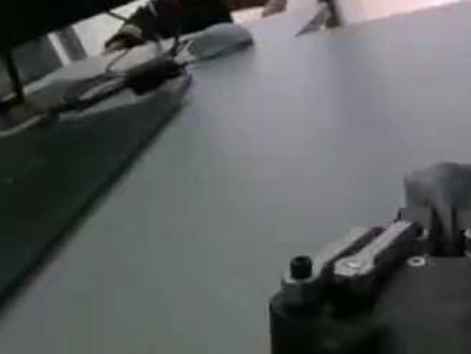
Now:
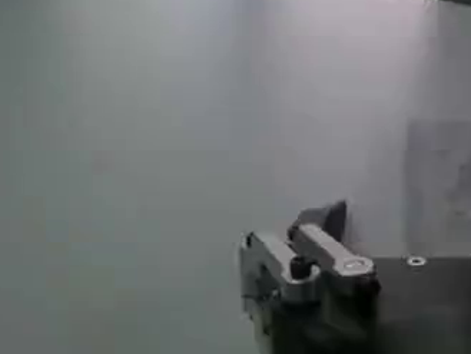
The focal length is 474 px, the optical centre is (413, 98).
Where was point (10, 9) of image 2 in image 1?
[193, 139]
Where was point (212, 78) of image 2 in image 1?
[355, 136]
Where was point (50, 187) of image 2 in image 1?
[281, 259]
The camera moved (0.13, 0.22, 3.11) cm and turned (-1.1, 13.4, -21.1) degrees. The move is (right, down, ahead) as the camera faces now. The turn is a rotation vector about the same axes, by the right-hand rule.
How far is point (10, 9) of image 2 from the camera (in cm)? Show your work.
Match in image 1: (193, 139)
Lens distortion: too large to triangulate
Depth: about 35.7 cm
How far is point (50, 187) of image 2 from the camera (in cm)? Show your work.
Match in image 1: (281, 259)
Lens distortion: too large to triangulate
Depth: about 20.6 cm
